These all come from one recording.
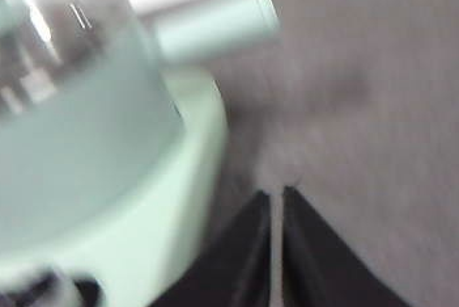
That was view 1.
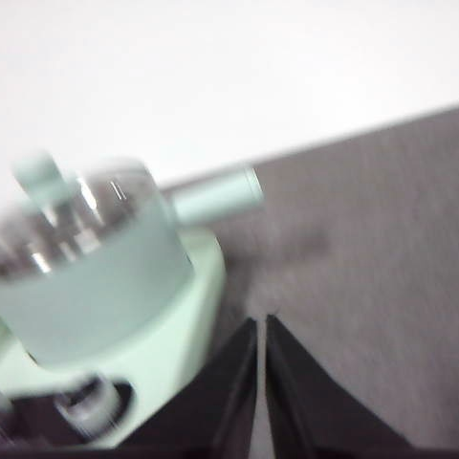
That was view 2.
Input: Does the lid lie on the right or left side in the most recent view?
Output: left
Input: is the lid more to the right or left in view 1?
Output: left
